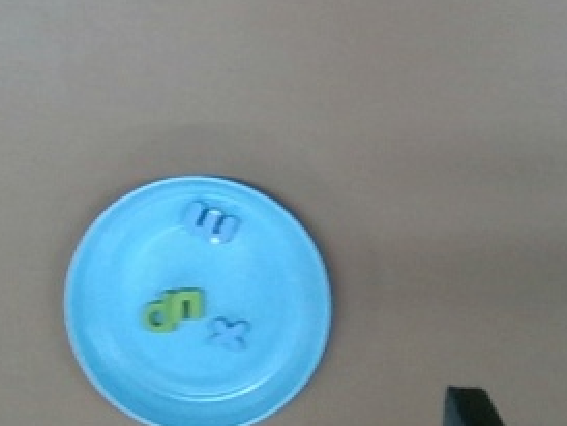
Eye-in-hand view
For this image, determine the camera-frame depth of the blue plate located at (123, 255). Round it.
I'd estimate 0.63 m.
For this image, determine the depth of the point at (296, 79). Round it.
I'd estimate 0.61 m.
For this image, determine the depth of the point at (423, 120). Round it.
I'd estimate 0.61 m.
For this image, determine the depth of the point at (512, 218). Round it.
I'd estimate 0.63 m.
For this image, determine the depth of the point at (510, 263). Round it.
I'd estimate 0.63 m.
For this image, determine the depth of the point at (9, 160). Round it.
I'd estimate 0.62 m.
